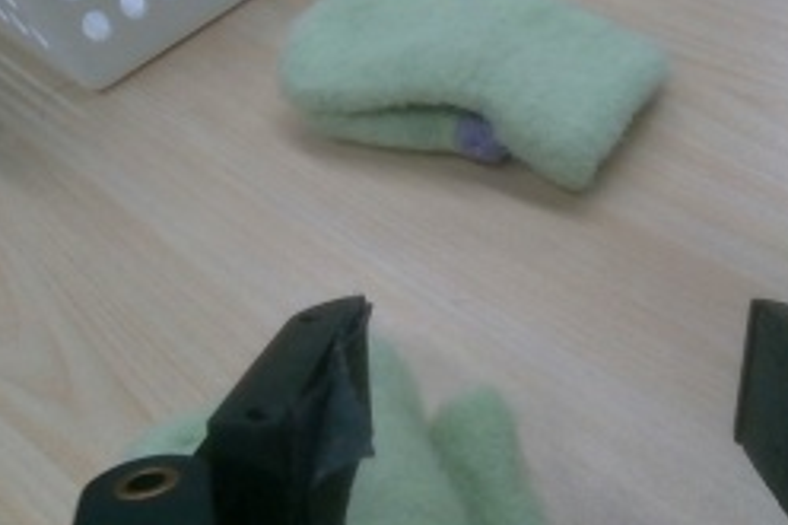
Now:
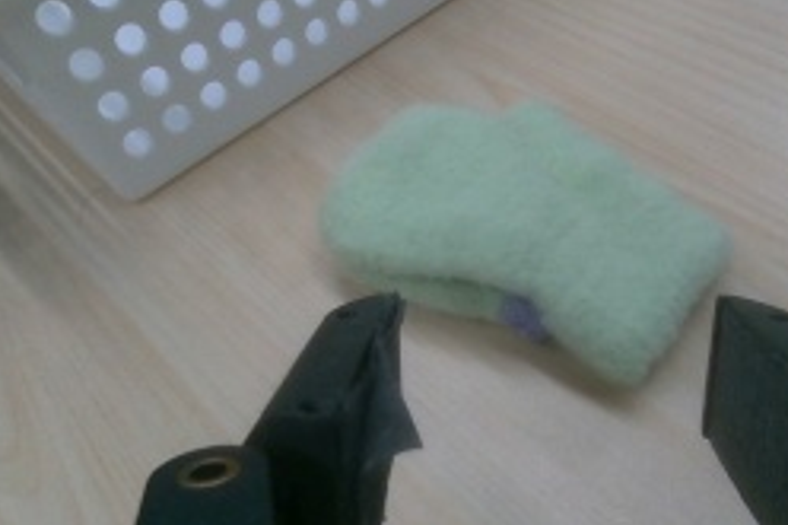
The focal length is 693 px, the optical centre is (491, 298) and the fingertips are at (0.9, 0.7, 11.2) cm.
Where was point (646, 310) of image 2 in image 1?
[591, 111]
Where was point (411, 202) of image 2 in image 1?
[364, 44]
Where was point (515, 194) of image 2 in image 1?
[463, 24]
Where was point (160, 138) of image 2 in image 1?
[118, 22]
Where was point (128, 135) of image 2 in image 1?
[86, 16]
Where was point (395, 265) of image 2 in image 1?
[352, 99]
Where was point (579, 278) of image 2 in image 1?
[526, 89]
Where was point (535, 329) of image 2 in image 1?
[488, 145]
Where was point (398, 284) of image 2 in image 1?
[357, 126]
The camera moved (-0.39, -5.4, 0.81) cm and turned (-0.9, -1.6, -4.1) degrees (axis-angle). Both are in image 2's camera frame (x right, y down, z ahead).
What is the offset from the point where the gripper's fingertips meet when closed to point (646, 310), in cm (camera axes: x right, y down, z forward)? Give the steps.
Same point in image 1: (591, 111)
Lens distortion: small
With the camera's turn undone = (591, 111) rotated by (0.9, 1.6, 4.1) degrees = (625, 107)
Parallax in y = 107 - 310 = -203 px
Pixels from centre = 107 - 298 = -191 px
Depth = (focal length * move down - pixels from centre * move ahead) / parallax = (693 * (-5.4) - (-191) * 0.81) / (-203) = (-3742.2 - (-154.71)) / (-203) = -3587.49 / (-203) = 17.7 cm
Right of the camera = (x - centre x) * depth / focal length = (646 - 491) * 17.7 / 693 = 4.0 cm
Down from the camera = (y - centre y) * depth / focal length = (310 - 298) * 17.7 / 693 = 0.3 cm
Offset = (right, down, depth) - fingertips = (4.0, 0.3, 17.7) - (0.9, 0.7, 11.2) = (3.1, -0.4, 6.5) cm
Would closing now pinch that exact spot? no
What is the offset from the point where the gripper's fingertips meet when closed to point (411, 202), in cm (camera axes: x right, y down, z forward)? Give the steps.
Same point in image 1: (364, 44)
Lens distortion: small
With the camera's turn undone = (364, 44) rotated by (0.9, 1.6, 4.1) degrees = (402, 25)
Parallax in y = 25 - 202 = -177 px
Pixels from centre = 25 - 298 = -273 px
Depth = (focal length * move down - pixels from centre * move ahead) / parallax = (693 * (-5.4) - (-273) * 0.81) / (-177) = (-3742.2 - (-221.13)) / (-177) = -3521.07 / (-177) = 19.9 cm
Right of the camera = (x - centre x) * depth / focal length = (411 - 491) * 19.9 / 693 = -2.3 cm
Down from the camera = (y - centre y) * depth / focal length = (202 - 298) * 19.9 / 693 = -2.8 cm
Offset = (right, down, depth) - fingertips = (-2.3, -2.8, 19.9) - (0.9, 0.7, 11.2) = (-3.2, -3.5, 8.7) cm
Would closing now pinch that exact spot? no
